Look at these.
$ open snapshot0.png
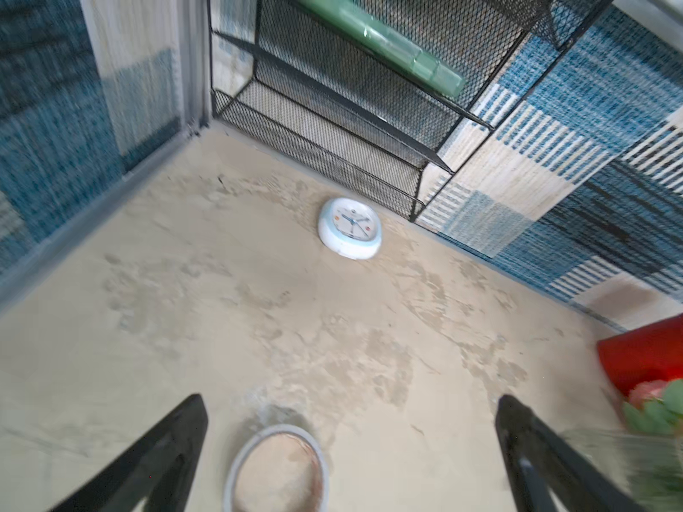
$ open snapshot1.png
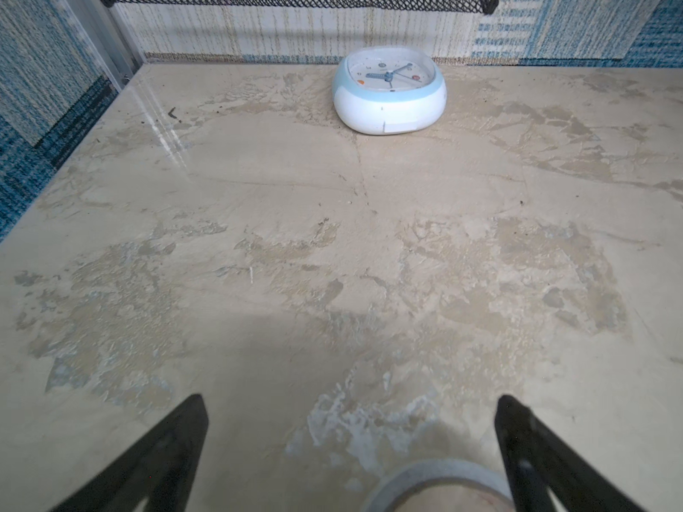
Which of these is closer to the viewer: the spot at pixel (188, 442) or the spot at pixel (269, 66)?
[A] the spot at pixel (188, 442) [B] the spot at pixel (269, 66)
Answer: [A] the spot at pixel (188, 442)
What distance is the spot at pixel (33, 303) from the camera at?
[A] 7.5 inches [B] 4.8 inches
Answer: [A] 7.5 inches
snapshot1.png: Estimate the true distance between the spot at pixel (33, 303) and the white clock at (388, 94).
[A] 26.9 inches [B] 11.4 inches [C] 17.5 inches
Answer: [B] 11.4 inches
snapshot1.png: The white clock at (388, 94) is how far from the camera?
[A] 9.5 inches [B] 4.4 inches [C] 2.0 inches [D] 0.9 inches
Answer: [A] 9.5 inches
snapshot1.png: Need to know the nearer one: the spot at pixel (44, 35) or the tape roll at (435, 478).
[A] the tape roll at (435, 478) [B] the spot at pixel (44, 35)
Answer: [A] the tape roll at (435, 478)
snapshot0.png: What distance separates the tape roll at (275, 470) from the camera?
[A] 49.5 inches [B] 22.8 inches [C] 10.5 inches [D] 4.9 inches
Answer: [C] 10.5 inches
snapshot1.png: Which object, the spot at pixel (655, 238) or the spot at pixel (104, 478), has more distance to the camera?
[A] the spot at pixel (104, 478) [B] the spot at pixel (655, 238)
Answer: [B] the spot at pixel (655, 238)
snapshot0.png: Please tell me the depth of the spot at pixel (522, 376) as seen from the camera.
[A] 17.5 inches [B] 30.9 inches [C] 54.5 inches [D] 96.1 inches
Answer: [A] 17.5 inches
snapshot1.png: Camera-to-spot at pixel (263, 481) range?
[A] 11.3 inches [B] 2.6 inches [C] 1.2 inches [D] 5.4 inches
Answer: [D] 5.4 inches
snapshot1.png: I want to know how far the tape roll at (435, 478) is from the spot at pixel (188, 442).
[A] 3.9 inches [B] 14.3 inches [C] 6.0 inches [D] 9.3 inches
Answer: [A] 3.9 inches
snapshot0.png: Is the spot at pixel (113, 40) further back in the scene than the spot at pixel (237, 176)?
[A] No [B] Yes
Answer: [A] No
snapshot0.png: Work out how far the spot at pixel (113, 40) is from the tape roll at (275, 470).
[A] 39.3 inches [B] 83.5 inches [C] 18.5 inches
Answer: [C] 18.5 inches
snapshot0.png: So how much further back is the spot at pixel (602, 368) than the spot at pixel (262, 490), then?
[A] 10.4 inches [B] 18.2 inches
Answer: [A] 10.4 inches
